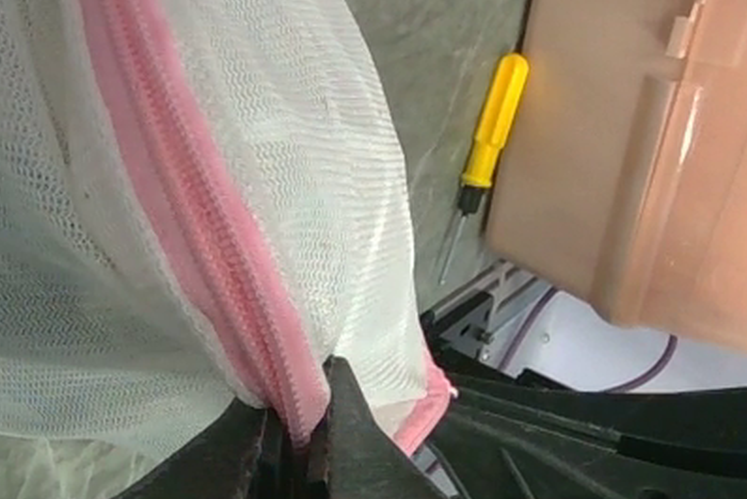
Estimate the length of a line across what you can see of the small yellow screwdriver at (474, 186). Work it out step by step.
Physical size ≈ 15.5 cm
Endpoints: (445, 280), (517, 52)
Size in pixels = √((517 - 445)² + (280 - 52)²) = 239 px
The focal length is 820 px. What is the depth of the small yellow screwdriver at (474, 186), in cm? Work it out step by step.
Depth = focal length · physical size / size in pixels = 820 · 15.5 / 239 = 53.2 cm
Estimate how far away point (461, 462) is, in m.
0.259
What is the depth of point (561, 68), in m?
0.483
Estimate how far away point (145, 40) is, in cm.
10.7
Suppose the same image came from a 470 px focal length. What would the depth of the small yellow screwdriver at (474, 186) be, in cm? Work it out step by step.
Depth = focal length · physical size / size in pixels = 470 · 15.5 / 239 = 30.5 cm
